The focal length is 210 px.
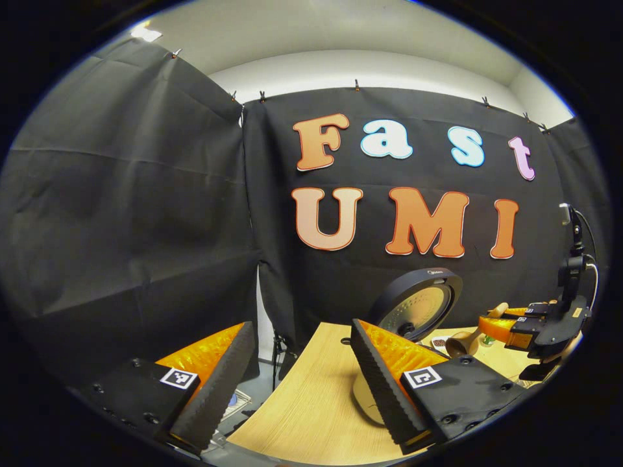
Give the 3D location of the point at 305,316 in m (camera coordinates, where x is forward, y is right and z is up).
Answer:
(1.109, -0.030, -0.546)

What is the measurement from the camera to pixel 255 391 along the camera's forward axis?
971 millimetres

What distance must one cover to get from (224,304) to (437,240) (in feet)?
3.183

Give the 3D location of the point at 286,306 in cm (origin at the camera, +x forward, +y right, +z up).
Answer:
(112.7, -14.1, -48.0)

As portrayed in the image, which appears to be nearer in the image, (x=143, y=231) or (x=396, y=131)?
(x=143, y=231)

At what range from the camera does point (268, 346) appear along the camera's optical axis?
1170mm

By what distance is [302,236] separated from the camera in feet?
3.313

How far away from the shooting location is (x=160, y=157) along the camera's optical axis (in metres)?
0.502

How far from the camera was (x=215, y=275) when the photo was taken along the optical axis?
0.742 meters

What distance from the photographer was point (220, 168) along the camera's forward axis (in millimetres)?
843

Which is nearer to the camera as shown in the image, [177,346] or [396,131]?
[177,346]

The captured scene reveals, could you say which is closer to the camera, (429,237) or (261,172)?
(429,237)

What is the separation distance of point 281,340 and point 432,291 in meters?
1.086

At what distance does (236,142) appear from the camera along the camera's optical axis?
975 mm

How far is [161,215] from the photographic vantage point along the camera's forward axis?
0.525 meters

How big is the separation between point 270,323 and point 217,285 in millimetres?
549

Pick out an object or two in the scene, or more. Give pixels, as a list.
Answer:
- spoon (466, 340)

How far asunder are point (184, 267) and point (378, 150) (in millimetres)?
953
